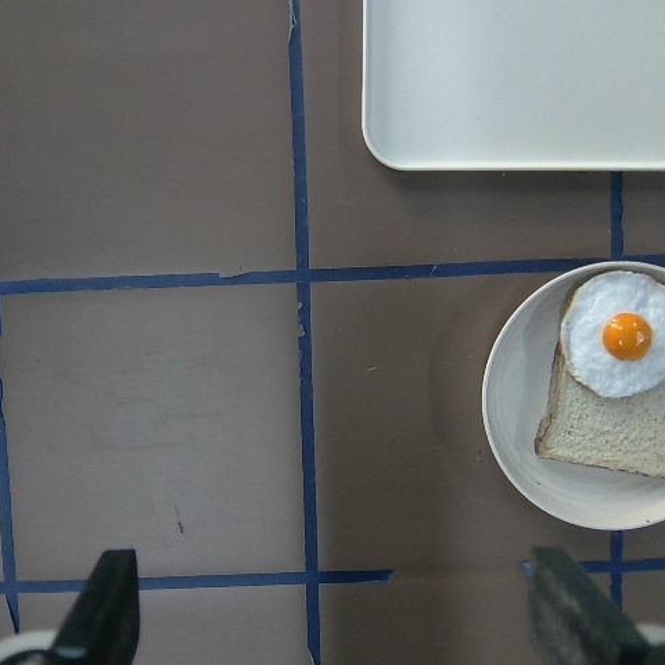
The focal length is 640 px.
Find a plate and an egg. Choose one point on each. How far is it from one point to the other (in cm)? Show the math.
Plate: pixel (589, 498), depth ~ 49.1 cm
Egg: pixel (624, 324), depth ~ 46.0 cm
Difference in the image plane ~ 13.3 cm
Depth difference = 49.1 - 46.0 = 3.1 cm
Straight-line distance = sqrt(difference in the image plane**2 + depth difference**2) = sqrt(13.3**2 + 3.1**2) = 13.7 cm
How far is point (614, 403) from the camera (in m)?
0.476
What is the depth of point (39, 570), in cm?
50.9
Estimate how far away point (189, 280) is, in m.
0.492
